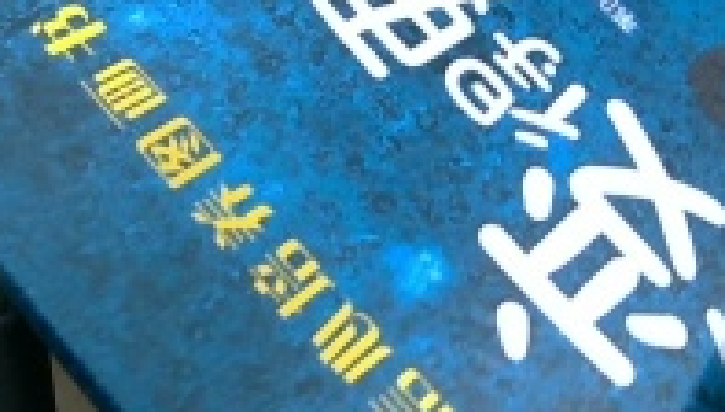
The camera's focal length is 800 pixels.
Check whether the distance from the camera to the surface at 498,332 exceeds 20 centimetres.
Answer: no
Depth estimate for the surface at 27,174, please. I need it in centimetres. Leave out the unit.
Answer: 7.9
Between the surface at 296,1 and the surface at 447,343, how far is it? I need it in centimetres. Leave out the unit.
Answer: 4.6
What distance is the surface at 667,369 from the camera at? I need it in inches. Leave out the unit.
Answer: 3.5
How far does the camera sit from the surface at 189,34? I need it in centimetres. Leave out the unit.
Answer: 9.2
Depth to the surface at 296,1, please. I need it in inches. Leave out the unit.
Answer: 3.9
